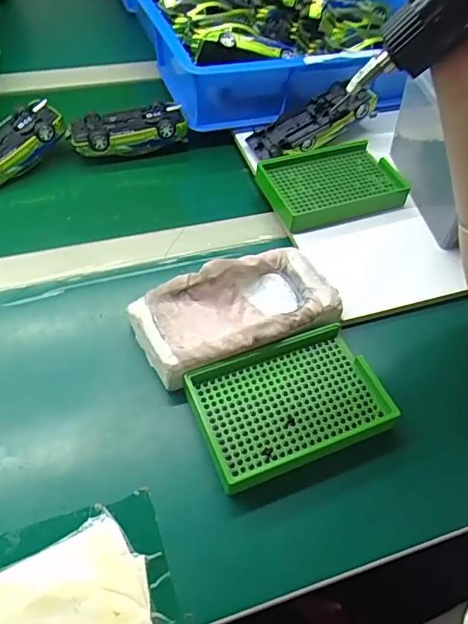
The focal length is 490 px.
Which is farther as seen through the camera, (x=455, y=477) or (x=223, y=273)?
(x=223, y=273)

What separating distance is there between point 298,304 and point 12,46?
905 mm

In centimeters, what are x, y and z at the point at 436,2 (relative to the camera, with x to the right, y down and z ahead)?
(9.8, -15.0, 23.8)

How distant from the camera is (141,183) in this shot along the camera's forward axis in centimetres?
57.7

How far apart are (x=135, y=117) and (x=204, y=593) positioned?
0.476 metres

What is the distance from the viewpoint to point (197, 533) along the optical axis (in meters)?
0.320

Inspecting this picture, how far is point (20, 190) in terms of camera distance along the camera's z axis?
0.577m

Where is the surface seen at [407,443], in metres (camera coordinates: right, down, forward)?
(0.128, 0.097, 0.363)

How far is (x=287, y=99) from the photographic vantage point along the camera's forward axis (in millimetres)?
557

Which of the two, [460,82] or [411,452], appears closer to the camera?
[460,82]

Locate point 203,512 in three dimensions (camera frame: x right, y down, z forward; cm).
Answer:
(-2.1, 13.5, 32.9)

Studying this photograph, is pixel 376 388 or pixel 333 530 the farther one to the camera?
pixel 376 388

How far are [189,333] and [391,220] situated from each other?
0.830 feet

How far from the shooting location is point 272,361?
15.36 inches

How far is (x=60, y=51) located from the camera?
98.1 centimetres

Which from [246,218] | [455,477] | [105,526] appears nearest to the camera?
[105,526]

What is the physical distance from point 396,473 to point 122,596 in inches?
7.89

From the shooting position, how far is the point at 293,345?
39.4 centimetres

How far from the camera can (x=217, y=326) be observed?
40.2 cm

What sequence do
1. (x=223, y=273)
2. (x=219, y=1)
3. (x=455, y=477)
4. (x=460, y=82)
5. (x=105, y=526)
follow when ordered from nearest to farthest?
1. (x=460, y=82)
2. (x=105, y=526)
3. (x=455, y=477)
4. (x=223, y=273)
5. (x=219, y=1)

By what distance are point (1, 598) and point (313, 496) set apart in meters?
0.203

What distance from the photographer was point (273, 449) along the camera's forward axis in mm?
346

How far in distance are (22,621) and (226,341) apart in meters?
0.215
